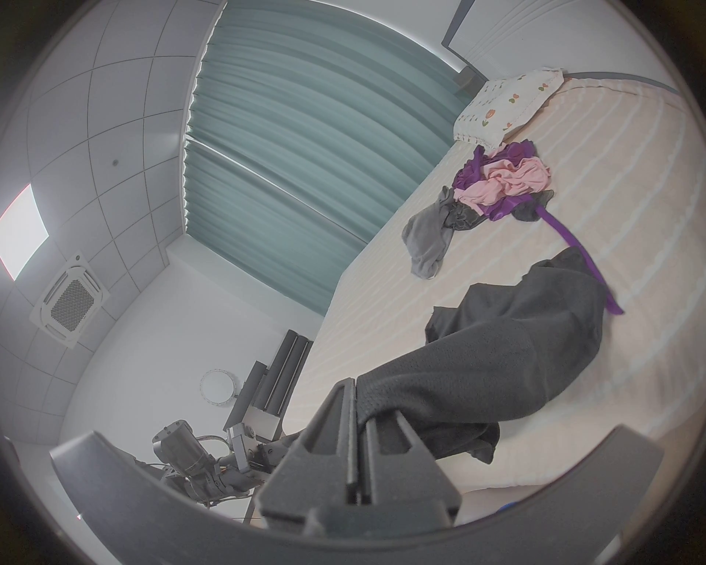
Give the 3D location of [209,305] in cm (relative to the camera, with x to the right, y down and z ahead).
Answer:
(-220.4, 35.1, 250.1)

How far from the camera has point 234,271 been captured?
2.719 metres

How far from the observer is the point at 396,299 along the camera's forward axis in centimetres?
66.0

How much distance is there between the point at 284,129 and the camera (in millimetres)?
1346

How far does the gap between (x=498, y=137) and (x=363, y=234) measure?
1557 mm

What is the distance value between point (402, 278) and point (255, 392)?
95.81 inches

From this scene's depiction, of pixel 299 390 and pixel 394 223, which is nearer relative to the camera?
pixel 299 390

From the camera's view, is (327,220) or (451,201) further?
(327,220)

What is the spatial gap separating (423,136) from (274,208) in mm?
1633

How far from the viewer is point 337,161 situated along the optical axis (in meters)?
1.494

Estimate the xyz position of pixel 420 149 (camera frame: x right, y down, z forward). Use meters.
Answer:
(0.546, -1.067, 1.278)

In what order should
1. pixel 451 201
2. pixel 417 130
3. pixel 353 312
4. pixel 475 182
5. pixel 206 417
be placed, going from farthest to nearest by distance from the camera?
pixel 206 417 > pixel 417 130 > pixel 353 312 > pixel 451 201 > pixel 475 182

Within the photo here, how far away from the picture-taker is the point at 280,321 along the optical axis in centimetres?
276.5

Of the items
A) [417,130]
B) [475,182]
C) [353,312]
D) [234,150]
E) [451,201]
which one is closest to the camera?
[475,182]

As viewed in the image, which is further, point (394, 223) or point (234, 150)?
point (234, 150)

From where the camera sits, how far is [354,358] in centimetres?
69.4

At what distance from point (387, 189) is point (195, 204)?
2598 millimetres

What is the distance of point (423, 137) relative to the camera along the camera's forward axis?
1.214 meters

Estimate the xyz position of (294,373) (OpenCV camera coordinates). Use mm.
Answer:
(-818, 1266, 2466)

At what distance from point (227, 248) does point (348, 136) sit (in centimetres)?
233.7

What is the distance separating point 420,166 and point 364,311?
130.8 centimetres

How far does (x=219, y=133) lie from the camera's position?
1401 mm

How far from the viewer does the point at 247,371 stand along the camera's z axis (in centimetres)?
238.3
